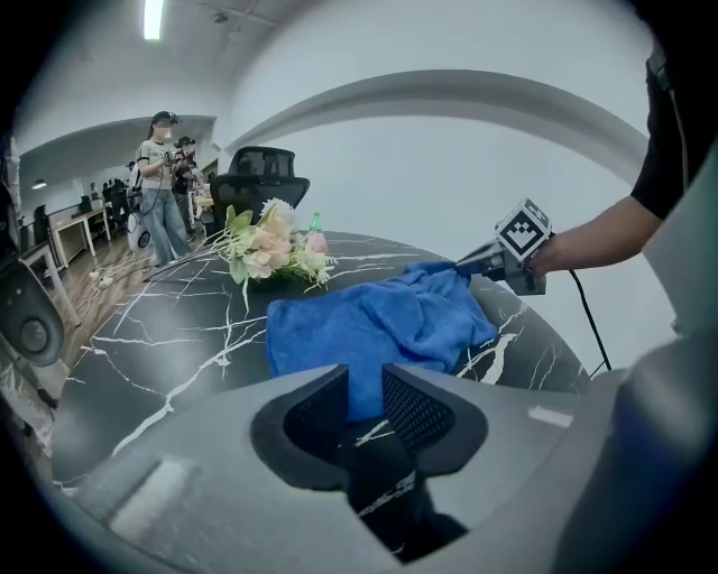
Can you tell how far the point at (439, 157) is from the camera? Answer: roughly 0.63 meters
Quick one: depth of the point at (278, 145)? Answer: roughly 1.27 meters
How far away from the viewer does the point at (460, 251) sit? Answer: roughly 0.71 meters
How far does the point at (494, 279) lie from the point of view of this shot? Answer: roughly 0.30 meters
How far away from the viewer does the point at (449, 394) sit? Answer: roughly 0.06 meters
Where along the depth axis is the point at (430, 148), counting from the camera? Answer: roughly 0.64 meters
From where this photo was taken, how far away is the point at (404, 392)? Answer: roughly 0.09 meters
